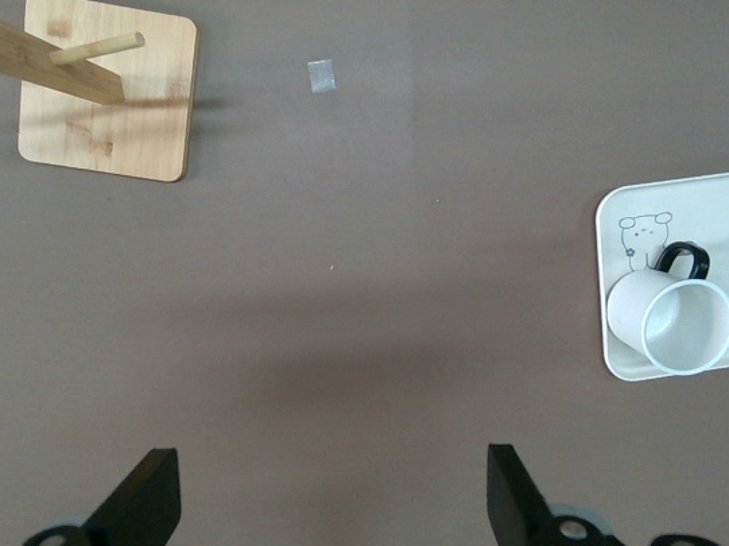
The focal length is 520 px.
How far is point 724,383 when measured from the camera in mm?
599

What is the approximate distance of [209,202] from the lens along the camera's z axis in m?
0.54

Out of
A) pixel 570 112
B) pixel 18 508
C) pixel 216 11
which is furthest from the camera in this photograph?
pixel 18 508

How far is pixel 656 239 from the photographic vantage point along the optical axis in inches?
22.27

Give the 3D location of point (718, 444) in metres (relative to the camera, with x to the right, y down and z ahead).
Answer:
(0.417, 0.202, 0.611)

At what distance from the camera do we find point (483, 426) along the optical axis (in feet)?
1.94

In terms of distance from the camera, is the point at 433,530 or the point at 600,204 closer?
the point at 600,204

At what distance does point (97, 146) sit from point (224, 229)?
0.484ft

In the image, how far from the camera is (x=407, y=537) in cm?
61.0

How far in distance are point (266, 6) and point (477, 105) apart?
234 millimetres

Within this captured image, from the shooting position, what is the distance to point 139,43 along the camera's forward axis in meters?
0.36

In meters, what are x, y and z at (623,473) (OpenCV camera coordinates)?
(0.303, 0.235, 0.611)

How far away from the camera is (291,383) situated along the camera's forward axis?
1.878 ft

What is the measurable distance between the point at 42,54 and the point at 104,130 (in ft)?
0.48

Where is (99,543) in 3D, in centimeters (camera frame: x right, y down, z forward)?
(-5.7, 5.8, 11.2)

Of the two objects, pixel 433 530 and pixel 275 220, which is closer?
pixel 275 220

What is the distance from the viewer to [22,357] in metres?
0.55

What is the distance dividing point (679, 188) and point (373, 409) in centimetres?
41.1

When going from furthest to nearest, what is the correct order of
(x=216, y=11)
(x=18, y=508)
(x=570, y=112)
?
(x=18, y=508) > (x=570, y=112) > (x=216, y=11)

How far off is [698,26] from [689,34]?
12 millimetres

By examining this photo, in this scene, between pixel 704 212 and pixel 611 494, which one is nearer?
pixel 704 212

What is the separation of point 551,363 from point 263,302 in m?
0.33

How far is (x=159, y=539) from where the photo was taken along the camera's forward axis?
0.14 metres
